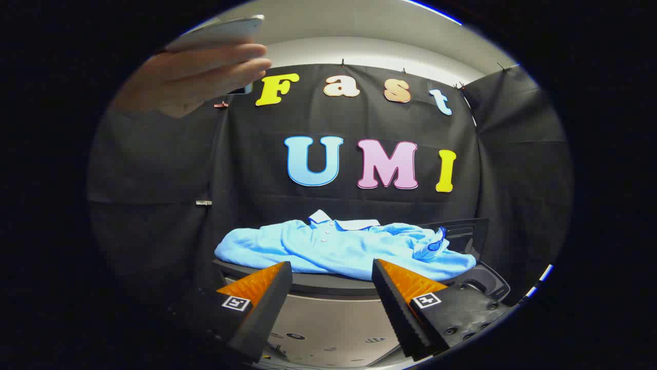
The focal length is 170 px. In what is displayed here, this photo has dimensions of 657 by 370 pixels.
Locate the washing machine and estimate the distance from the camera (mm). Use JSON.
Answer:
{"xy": [328, 283], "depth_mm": 186}

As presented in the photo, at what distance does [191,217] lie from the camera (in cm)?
75.2

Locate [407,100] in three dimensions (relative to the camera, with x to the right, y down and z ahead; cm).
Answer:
(53.6, -73.7, 93.2)

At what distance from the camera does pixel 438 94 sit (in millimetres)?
917

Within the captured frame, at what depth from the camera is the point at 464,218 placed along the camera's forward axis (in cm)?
90.1

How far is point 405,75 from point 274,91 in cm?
101.8

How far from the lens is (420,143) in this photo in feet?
3.06

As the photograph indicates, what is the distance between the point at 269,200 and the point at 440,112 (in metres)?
1.40

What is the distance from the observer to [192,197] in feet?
2.53

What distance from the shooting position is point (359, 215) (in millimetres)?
933

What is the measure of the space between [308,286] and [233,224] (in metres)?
0.99

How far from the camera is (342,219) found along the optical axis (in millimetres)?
937

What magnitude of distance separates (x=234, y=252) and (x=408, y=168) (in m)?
0.98

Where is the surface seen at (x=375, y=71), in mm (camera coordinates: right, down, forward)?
(337, -1052, 926)

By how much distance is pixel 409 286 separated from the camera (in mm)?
90
